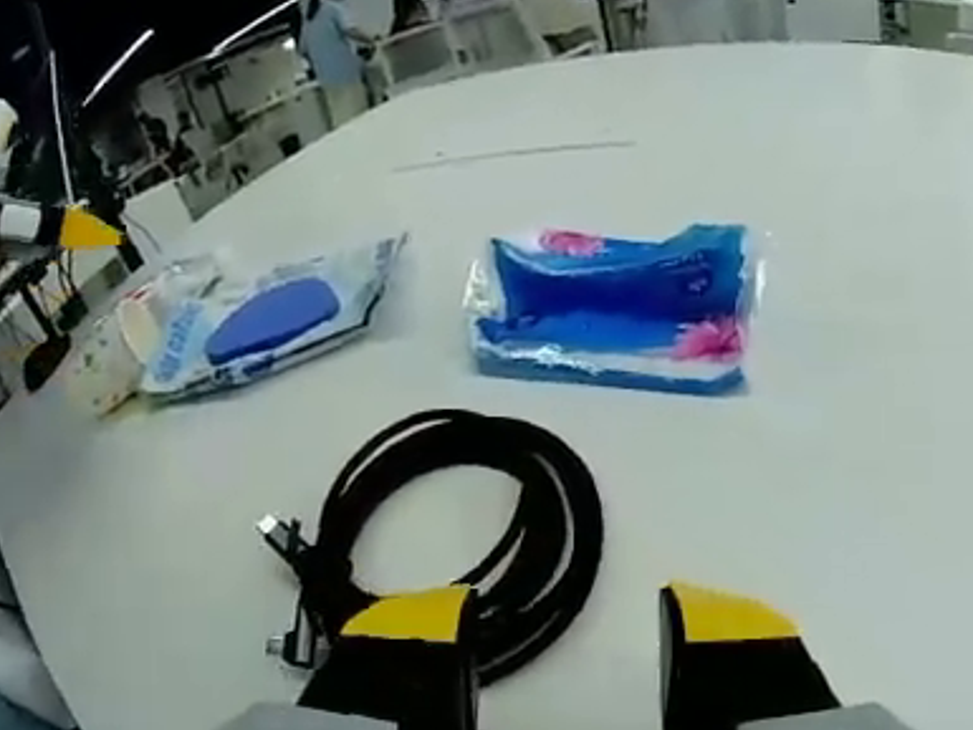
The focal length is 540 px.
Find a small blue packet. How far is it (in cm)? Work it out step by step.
Pixel: (567, 304)
Edges: (468, 309), (751, 309)
Size in the image = 751 - 468 = 283 px
Actual size ≈ 13.4 cm
Depth = focal length × actual size / size in the image = 540 × 13.4 / 283 = 25.6 cm
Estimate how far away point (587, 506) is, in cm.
16.9
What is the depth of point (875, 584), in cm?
12.9
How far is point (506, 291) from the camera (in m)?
0.27
